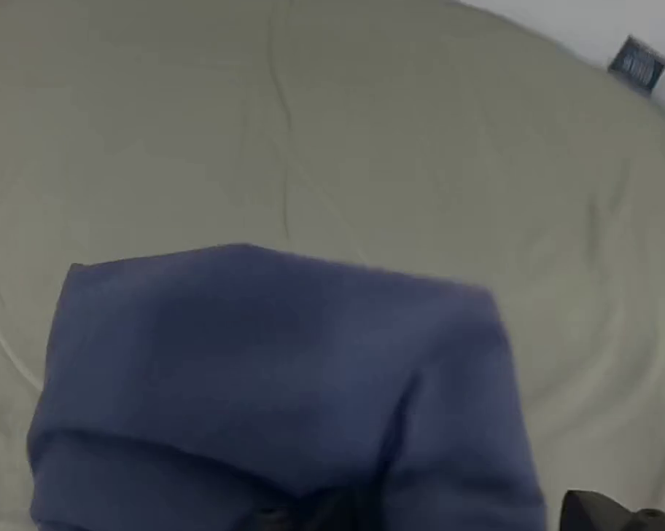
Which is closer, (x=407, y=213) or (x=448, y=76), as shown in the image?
(x=407, y=213)

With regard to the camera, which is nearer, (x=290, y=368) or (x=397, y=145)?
(x=290, y=368)

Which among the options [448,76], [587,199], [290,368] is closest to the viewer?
[290,368]

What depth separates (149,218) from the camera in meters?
0.227

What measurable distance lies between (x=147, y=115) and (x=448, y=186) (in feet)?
0.759

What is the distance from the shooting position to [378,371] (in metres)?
0.119

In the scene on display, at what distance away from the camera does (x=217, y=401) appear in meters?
0.121

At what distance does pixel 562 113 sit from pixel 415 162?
316mm

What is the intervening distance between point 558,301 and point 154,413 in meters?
0.254

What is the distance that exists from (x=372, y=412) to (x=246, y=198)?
169 millimetres

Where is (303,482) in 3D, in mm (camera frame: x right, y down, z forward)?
(-12, 64, 115)

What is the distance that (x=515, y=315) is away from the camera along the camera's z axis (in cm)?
23.9

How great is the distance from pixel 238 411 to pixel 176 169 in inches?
7.23

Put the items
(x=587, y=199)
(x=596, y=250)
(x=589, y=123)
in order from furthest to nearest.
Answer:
(x=589, y=123)
(x=587, y=199)
(x=596, y=250)

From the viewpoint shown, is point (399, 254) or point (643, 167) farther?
point (643, 167)

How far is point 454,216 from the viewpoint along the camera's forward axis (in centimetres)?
28.2

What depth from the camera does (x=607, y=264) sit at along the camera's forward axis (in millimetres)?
297

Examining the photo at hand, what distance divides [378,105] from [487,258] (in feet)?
0.577

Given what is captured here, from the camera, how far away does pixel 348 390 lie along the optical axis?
0.119 m

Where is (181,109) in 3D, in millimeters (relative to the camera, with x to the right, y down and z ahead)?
(-118, -116, 293)

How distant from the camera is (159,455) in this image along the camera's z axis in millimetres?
120

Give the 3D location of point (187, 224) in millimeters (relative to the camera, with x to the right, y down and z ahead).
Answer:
(-82, -24, 229)

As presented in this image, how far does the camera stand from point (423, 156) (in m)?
0.319
